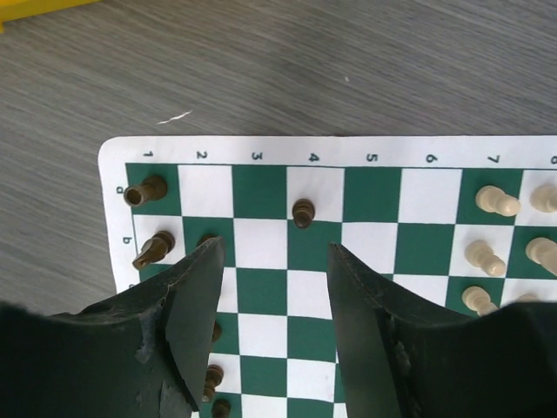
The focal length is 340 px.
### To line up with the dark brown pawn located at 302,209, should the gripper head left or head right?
right

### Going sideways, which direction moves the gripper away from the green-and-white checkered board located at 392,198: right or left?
left

